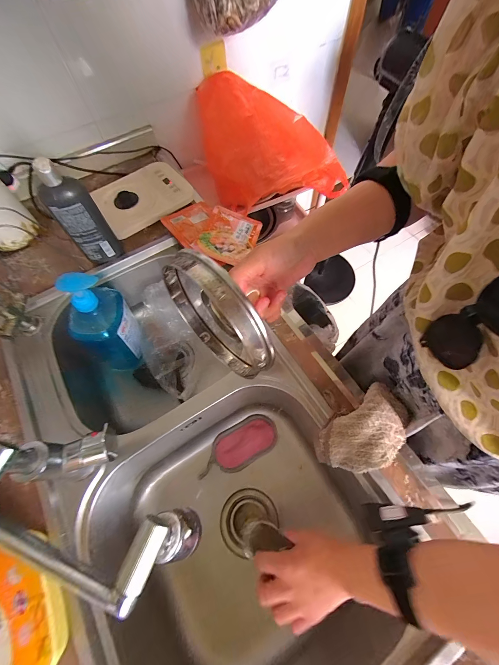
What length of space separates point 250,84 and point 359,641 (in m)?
1.21

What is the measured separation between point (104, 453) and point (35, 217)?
24.59 inches

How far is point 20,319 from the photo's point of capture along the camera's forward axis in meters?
0.48

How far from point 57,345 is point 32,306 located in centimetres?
9.3

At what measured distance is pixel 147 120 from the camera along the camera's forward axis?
2.312 ft

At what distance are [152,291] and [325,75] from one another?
3.055 ft

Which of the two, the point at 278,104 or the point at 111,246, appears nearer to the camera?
the point at 111,246

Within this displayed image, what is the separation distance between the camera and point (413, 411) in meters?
0.40

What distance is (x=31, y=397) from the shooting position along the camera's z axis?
0.48 metres

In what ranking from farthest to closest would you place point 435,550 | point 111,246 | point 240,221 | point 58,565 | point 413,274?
1. point 240,221
2. point 111,246
3. point 413,274
4. point 435,550
5. point 58,565

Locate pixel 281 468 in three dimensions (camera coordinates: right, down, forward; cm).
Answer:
(6.8, 28.3, 56.1)

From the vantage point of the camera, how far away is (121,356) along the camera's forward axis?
2.003 ft

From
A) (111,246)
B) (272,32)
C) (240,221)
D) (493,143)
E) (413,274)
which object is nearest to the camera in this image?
(493,143)

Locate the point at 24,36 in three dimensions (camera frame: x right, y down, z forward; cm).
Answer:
(-44.4, -58.4, 53.0)

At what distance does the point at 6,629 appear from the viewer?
0.26m

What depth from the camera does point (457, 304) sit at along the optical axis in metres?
0.25

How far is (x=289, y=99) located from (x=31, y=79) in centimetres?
72.1

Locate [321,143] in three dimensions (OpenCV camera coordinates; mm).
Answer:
(209, -552, 787)

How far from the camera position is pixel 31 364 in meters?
0.50

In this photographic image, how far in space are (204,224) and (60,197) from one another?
266 mm

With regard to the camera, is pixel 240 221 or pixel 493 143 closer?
pixel 493 143

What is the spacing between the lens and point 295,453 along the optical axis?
1.849 ft

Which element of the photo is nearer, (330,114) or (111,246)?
(111,246)
